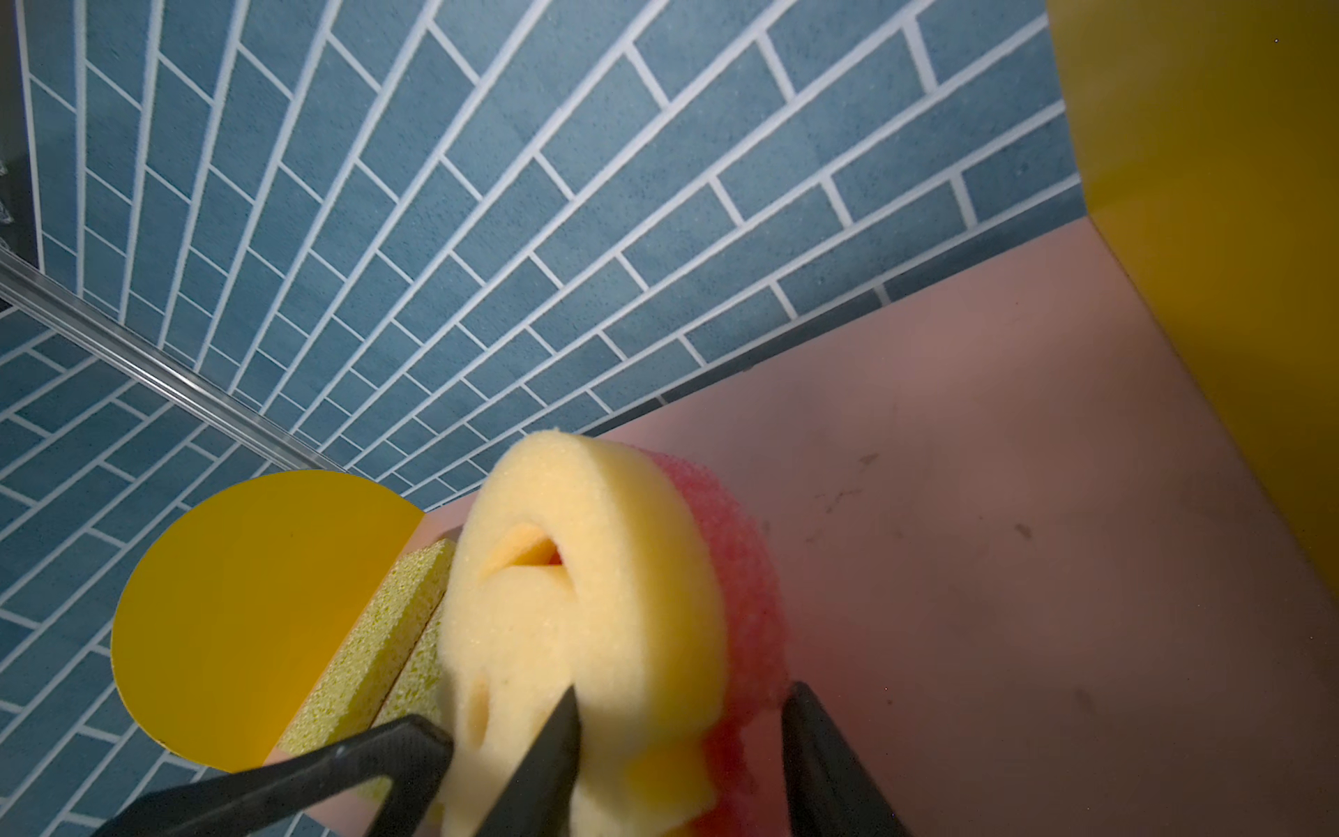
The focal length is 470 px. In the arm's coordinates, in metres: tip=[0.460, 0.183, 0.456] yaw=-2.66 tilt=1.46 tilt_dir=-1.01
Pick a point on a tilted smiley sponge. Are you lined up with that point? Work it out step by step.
Tilted smiley sponge: at (579, 593)
Where the gripper would land if lowered vertically: (676, 708)
Offset right in the picture ≈ 0.003 m
Offset up in the picture ≈ 0.004 m
Picture right, in the arm's axes = (cos(yaw), sin(yaw)) = (cos(-2.66), sin(-2.66)) = (-0.886, -0.463)
Picture up, in the arm's axes = (-sin(yaw), cos(yaw)) = (0.463, -0.886)
Move = offset right × picture right + offset up × picture up = 0.003 × (-0.886, -0.463) + 0.004 × (0.463, -0.886) = (-0.001, -0.005) m
New position = tip + move = (0.460, 0.183) + (-0.001, -0.005) = (0.459, 0.178) m
Length of the move = √((-0.001)² + (-0.005)²) = 0.005 m
Lined up (within 0.02 m)? 0.005 < 0.02, so yes
